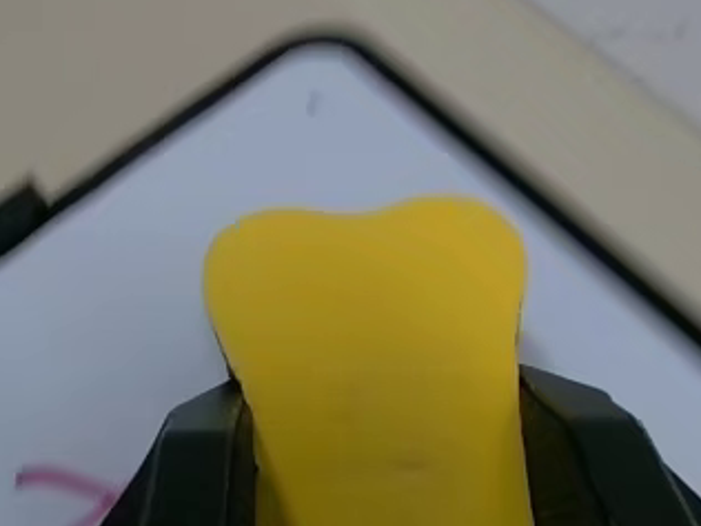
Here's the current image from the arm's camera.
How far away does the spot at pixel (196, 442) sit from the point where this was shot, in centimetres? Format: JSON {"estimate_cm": 8.1}
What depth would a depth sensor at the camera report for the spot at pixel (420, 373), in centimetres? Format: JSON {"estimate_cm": 9.5}
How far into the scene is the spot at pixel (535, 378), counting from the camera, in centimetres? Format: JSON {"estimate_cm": 9.6}
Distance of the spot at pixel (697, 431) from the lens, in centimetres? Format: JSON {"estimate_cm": 10.6}
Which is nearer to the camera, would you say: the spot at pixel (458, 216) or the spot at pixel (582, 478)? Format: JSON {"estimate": "spot at pixel (582, 478)"}
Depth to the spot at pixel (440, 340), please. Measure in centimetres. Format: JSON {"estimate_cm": 9.6}
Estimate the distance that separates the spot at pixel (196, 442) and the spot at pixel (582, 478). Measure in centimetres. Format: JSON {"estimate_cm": 3.5}
